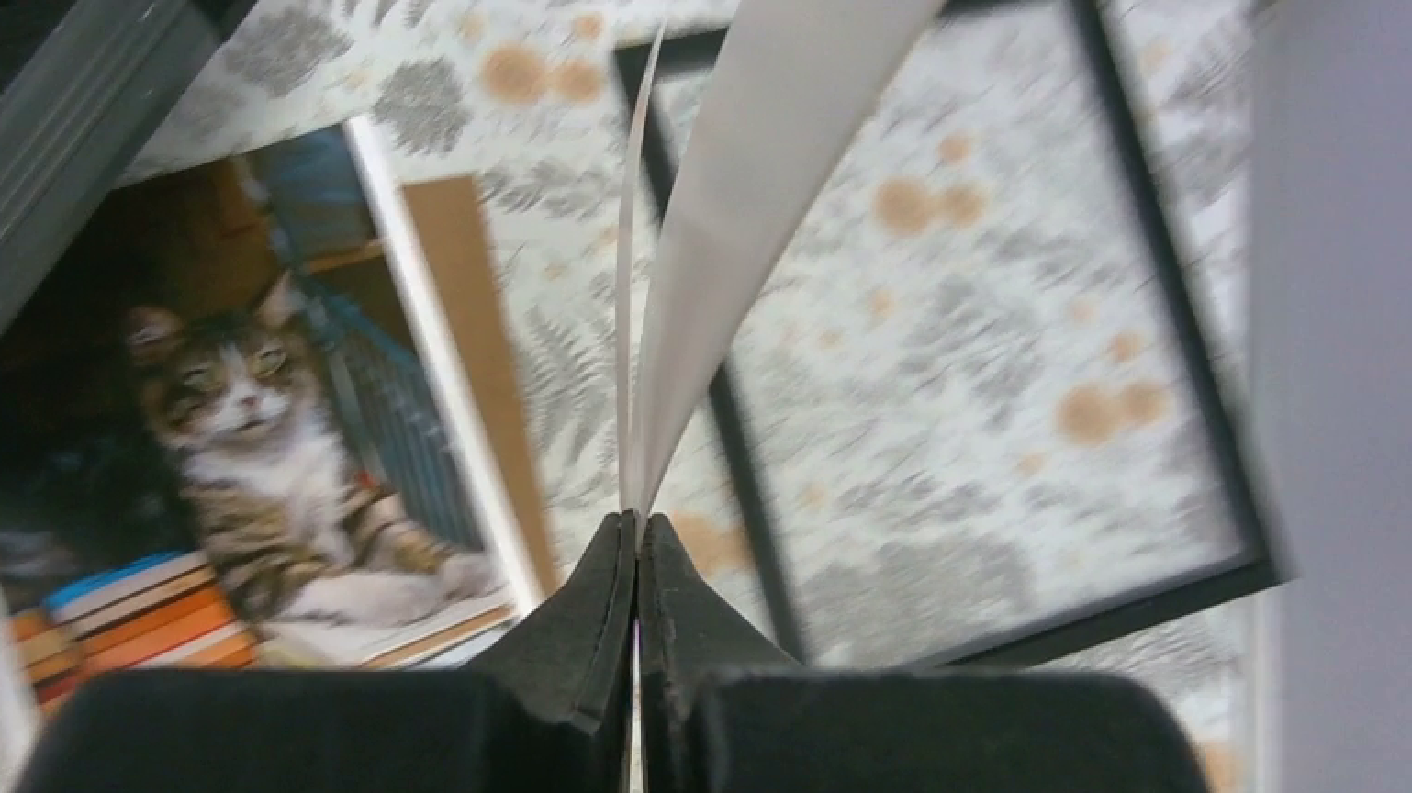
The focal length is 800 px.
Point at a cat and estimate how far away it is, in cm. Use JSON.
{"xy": [322, 555], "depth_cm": 45.8}
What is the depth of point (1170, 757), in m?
0.031
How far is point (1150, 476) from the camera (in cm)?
51.6
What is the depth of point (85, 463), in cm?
44.8
